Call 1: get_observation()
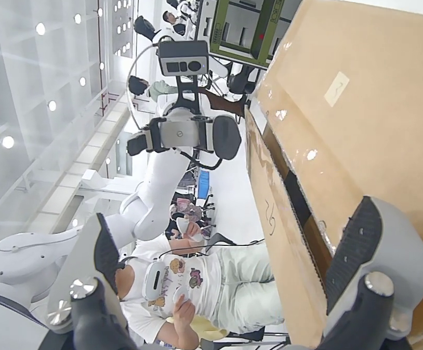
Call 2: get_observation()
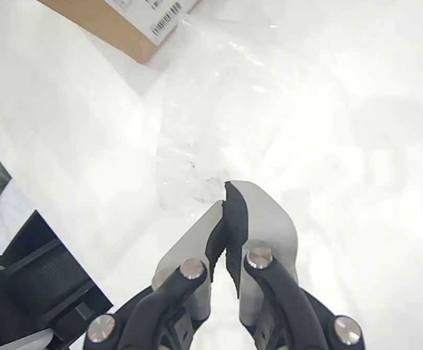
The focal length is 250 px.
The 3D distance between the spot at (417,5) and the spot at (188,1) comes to 0.19 m.
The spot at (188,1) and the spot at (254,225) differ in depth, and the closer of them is the spot at (254,225).
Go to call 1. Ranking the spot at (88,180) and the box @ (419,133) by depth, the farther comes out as the spot at (88,180).
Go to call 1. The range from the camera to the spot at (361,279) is 0.07 m.
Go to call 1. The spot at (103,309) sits 0.07 m from the camera.
